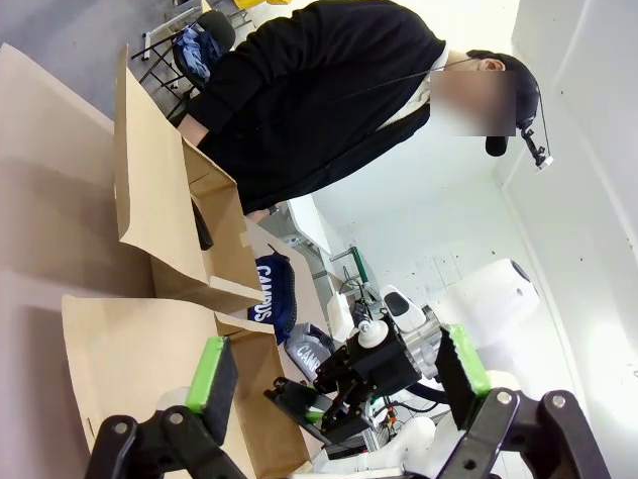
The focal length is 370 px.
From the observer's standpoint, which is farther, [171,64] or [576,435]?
[171,64]

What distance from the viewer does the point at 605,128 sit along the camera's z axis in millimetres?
1841

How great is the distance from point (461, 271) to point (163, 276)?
348.8 centimetres

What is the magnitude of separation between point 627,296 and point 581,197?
0.854 metres

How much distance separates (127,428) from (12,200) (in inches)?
12.81

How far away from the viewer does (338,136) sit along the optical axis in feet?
2.656

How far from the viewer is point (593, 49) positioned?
5.402 ft

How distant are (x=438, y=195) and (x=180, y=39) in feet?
9.921

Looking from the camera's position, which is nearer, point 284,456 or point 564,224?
point 284,456

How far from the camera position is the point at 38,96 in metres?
0.331

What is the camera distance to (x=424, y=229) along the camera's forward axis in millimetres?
3792

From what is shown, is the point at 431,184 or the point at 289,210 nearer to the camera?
the point at 289,210

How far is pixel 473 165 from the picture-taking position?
3601 millimetres

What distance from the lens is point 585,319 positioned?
258.8 cm

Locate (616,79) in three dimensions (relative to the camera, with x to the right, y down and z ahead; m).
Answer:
(1.822, -0.991, 1.548)

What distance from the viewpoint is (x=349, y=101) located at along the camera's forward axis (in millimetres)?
758

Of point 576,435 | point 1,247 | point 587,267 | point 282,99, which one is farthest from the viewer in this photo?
point 587,267

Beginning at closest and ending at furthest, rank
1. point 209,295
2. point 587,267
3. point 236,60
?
point 209,295
point 236,60
point 587,267

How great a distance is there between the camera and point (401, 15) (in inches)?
26.04

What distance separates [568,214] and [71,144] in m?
3.288

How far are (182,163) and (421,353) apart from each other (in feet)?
1.338

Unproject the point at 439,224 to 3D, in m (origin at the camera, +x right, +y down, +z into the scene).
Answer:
(1.286, -0.158, 3.765)

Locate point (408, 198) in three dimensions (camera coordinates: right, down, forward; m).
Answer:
(0.975, -0.448, 3.909)
